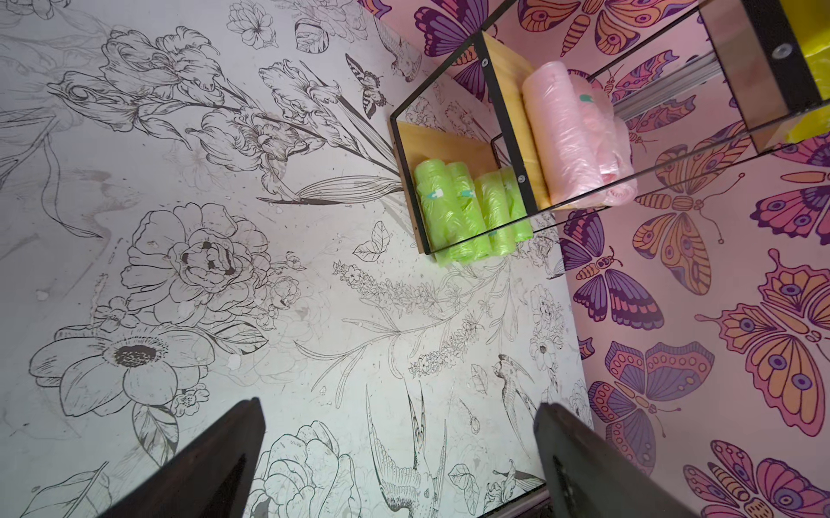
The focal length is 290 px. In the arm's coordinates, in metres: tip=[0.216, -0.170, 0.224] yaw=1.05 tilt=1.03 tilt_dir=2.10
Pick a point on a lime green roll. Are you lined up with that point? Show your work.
Lime green roll: at (491, 193)
Where the gripper would land if it went straight down: (243, 391)
Offset right in the image ≈ 0.319 m
Offset up in the image ≈ 0.278 m
Image right, in the arm's axes = (cos(yaw), sin(yaw)) = (cos(1.05), sin(1.05)) = (0.498, 0.867)
Image up, in the arm's axes = (-sin(yaw), cos(yaw)) = (-0.867, 0.498)
Move = offset right × image right + offset up × image up = 0.319 × (0.498, 0.867) + 0.278 × (-0.867, 0.498) = (-0.082, 0.415) m
Goal = tip + move = (0.216, -0.170) + (-0.082, 0.415) = (0.134, 0.245) m
Distance to move = √((-0.082)² + 0.415²) = 0.423 m
Lined up (within 0.02 m)? 0.423 ≥ 0.02, so no
